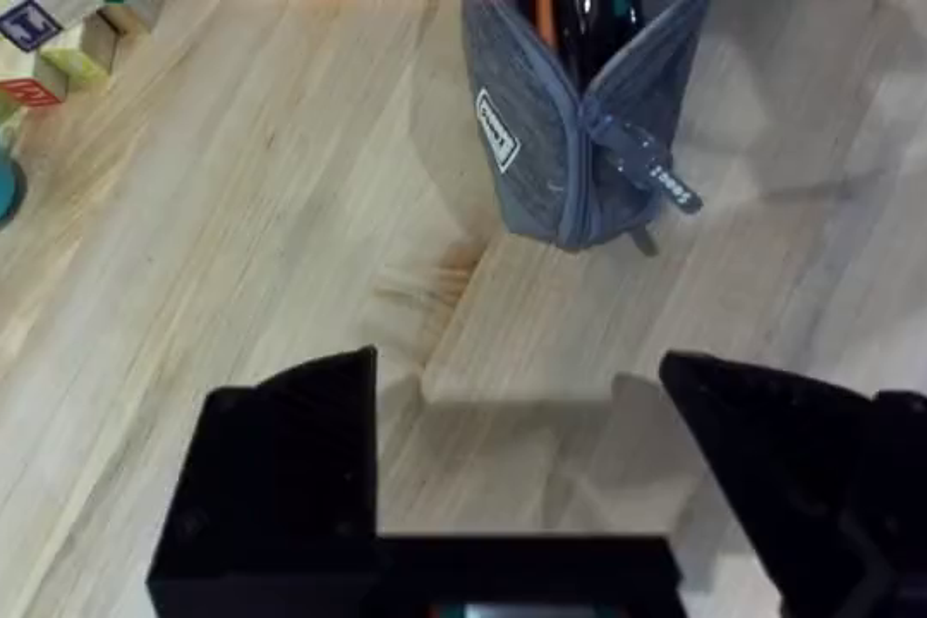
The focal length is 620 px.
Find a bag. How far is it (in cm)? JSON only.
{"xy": [577, 143], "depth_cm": 25.5}
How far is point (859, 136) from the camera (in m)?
0.305
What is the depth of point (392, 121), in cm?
35.9
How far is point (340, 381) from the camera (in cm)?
17.3
